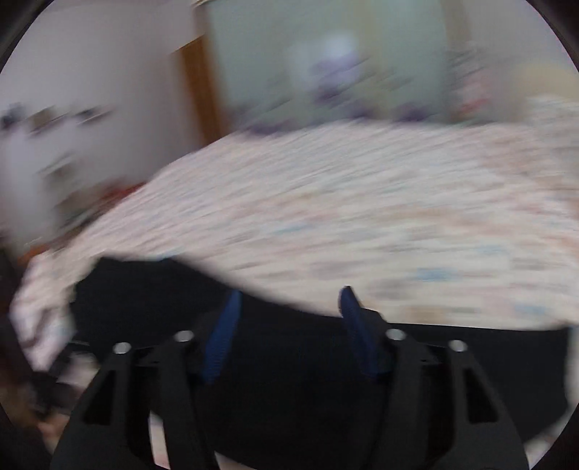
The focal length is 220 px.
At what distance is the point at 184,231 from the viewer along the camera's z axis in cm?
49.3

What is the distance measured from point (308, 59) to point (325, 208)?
6.116 feet

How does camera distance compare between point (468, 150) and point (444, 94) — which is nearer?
point (468, 150)

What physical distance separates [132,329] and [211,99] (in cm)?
250.1

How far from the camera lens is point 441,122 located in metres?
1.446

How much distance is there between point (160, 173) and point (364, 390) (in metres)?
1.079

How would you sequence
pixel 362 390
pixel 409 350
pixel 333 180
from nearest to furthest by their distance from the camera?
pixel 409 350
pixel 362 390
pixel 333 180

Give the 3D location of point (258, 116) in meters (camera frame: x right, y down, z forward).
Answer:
(-0.312, -1.205, 2.021)

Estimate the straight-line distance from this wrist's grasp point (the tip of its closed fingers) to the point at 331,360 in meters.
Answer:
0.122

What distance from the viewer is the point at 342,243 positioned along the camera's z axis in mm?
346

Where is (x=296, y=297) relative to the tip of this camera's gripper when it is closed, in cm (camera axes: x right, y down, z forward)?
(0.8, 4.4, 15.3)

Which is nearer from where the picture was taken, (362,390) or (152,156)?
(362,390)

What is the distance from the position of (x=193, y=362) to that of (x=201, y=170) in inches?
35.98

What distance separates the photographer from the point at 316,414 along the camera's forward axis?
155 millimetres

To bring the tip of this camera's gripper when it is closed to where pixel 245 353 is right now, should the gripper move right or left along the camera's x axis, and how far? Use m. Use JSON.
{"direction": "left", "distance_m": 0.051}

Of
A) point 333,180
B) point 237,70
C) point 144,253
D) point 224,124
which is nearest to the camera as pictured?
point 144,253

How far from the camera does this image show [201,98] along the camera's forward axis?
2.512 meters

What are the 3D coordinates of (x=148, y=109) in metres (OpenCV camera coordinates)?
(-1.828, -1.633, 2.125)

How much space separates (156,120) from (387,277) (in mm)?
3193

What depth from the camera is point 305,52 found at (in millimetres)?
1482

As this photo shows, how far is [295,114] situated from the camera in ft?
6.224

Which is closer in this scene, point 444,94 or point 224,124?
point 444,94

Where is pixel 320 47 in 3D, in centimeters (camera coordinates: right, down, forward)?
(27.1, -163.8, 142.0)

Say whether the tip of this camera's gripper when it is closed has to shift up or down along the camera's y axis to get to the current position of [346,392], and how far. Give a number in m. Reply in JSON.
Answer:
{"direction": "down", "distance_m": 0.111}

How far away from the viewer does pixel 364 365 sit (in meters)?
0.077

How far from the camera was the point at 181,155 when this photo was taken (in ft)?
9.363

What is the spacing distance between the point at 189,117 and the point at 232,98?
1.271 meters
